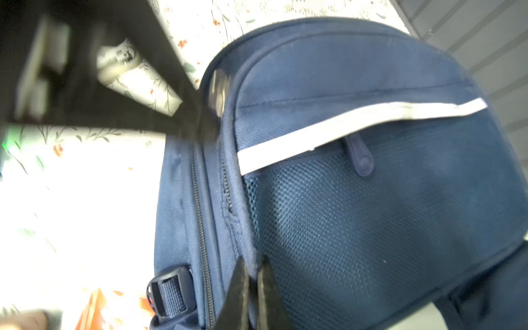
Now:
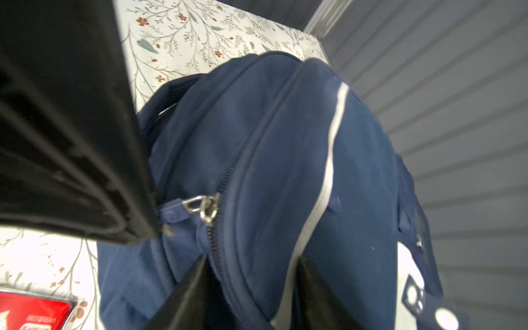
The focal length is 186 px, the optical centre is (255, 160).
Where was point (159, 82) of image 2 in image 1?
hidden
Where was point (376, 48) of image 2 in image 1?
out of view
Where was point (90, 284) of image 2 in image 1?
hidden
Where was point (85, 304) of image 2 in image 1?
hidden
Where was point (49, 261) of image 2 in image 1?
[146, 268]
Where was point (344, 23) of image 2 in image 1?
out of view
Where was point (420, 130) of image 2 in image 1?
out of view
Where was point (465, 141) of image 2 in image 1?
out of view
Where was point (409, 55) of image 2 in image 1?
out of view
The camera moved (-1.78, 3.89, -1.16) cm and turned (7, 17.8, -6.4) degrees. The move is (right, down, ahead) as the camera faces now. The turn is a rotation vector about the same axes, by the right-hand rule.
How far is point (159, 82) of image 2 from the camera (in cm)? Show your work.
In image 1: hidden, so can't triangulate
Depth ≈ 27.6 cm
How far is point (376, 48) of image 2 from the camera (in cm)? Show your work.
In image 1: out of view, so can't triangulate
Depth ≈ 46.6 cm
